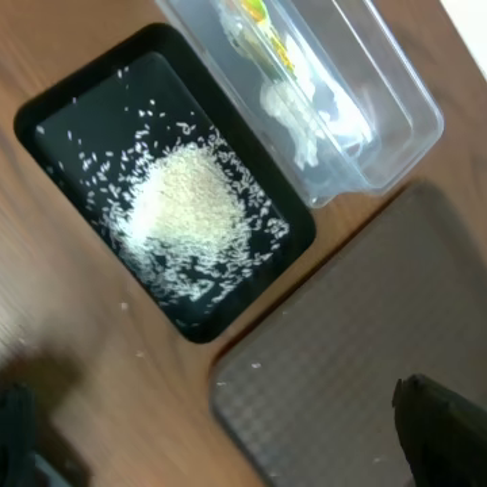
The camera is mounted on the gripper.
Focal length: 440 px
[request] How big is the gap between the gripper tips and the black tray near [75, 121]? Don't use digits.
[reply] thirty-seven centimetres
